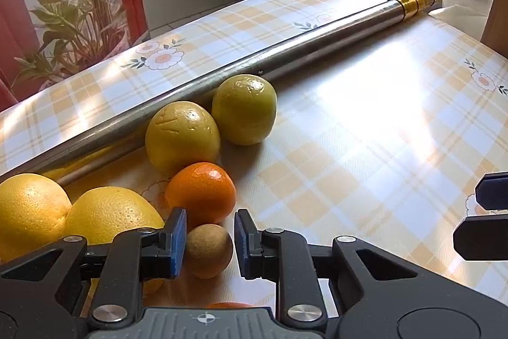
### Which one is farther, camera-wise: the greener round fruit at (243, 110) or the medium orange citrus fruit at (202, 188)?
the greener round fruit

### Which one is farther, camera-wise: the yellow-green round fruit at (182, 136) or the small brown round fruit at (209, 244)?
the yellow-green round fruit

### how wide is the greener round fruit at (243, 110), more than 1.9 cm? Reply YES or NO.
YES

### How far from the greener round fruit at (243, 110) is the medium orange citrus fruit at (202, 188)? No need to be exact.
6 cm

